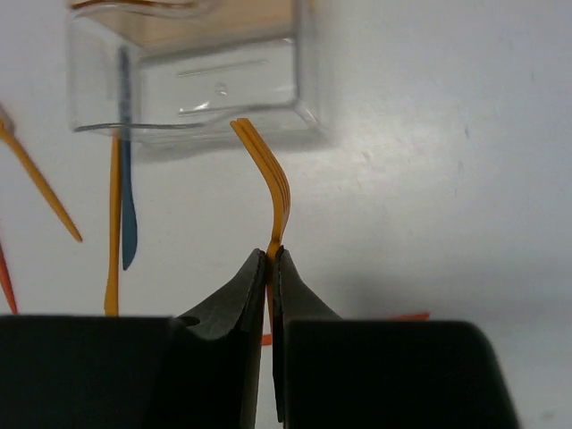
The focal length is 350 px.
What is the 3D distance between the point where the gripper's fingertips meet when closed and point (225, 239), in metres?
0.127

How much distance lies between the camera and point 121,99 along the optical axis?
0.296 meters

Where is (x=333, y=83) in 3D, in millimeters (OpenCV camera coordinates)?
(33, -96, 245)

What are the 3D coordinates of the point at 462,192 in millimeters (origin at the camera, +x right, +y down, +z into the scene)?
(113, -17, 222)

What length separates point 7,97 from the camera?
0.335 meters

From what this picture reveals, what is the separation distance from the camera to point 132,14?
0.236 meters

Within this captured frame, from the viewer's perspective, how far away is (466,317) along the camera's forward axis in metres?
0.222

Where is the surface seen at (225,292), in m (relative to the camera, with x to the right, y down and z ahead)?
(-0.017, 0.020, 0.097)

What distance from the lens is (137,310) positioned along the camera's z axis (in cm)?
29.5

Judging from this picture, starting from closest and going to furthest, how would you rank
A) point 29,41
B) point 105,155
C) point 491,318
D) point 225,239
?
1. point 491,318
2. point 225,239
3. point 105,155
4. point 29,41

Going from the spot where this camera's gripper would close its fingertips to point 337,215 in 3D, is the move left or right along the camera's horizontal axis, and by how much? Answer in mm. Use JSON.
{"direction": "right", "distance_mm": 42}

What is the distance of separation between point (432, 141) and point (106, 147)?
262 mm

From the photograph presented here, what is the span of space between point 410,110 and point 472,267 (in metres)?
0.109

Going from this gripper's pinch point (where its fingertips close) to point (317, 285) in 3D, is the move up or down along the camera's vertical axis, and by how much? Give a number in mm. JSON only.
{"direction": "down", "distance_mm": 30}

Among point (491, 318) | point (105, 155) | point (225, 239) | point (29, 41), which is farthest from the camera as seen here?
point (29, 41)

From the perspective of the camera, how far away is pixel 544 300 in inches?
8.25

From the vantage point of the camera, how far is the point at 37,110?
1.063ft

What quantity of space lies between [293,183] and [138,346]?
22.5 cm

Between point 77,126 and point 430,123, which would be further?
point 77,126

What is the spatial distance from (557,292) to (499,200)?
0.064 m

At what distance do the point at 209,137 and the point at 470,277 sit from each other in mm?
210

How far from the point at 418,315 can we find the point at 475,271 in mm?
45

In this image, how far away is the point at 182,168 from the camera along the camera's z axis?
0.919 ft

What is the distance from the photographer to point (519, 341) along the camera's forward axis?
0.214 m

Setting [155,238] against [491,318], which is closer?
[491,318]

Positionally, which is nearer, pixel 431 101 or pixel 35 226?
pixel 431 101

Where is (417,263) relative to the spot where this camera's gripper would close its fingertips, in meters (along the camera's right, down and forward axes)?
(0.093, 0.012, 0.081)
